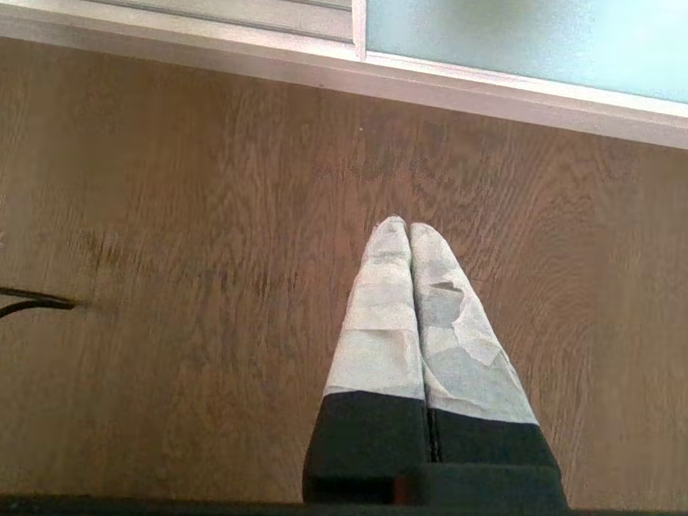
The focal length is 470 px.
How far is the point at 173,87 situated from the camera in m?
0.62

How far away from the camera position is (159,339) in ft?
1.94

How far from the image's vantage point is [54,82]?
24.76 inches

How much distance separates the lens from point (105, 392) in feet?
1.93

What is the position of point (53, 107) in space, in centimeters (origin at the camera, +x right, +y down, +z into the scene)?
(-37.6, -19.5, 62.5)

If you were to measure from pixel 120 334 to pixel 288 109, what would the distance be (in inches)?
13.89

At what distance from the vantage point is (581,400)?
563 millimetres

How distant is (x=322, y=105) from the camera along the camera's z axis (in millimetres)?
613

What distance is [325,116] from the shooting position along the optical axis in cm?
61.1

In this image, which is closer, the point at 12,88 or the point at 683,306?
the point at 683,306

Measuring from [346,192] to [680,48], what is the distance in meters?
0.38

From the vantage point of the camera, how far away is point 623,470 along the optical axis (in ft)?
1.81

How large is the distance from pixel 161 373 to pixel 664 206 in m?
0.67

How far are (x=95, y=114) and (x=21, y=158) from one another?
0.360 feet

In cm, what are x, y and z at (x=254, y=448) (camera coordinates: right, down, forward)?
(-10.7, 23.1, 57.4)

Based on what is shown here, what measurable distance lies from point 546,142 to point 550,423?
353mm

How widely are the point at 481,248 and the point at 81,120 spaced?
539 millimetres

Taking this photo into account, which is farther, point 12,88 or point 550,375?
point 12,88

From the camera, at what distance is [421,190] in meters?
0.60

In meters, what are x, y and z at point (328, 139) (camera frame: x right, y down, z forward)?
(-0.018, -0.152, 0.608)
